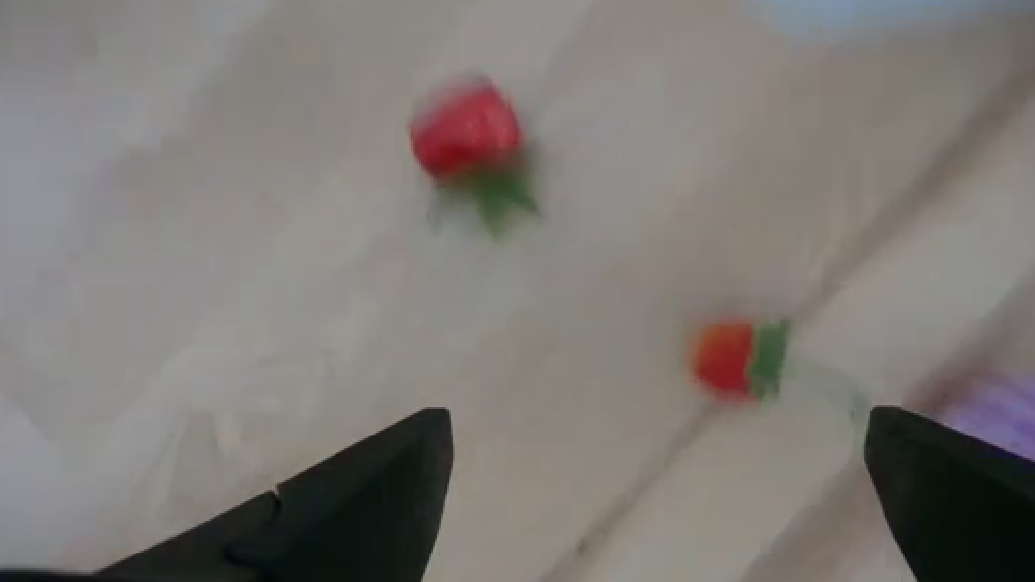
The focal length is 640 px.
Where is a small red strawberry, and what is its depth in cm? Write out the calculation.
Position in the image: (469, 134)
Opposite edges: (438, 180), (522, 133)
Apparent size = √((522 - 438)² + (180 - 133)²) = 96 px
Actual size ≈ 2.8 cm
Distance = focal length · actual size / apparent size = 640 · 2.8 / 96 = 18.7 cm
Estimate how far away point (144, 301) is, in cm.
20.9
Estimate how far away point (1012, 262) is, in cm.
20.0
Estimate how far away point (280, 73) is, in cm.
20.2
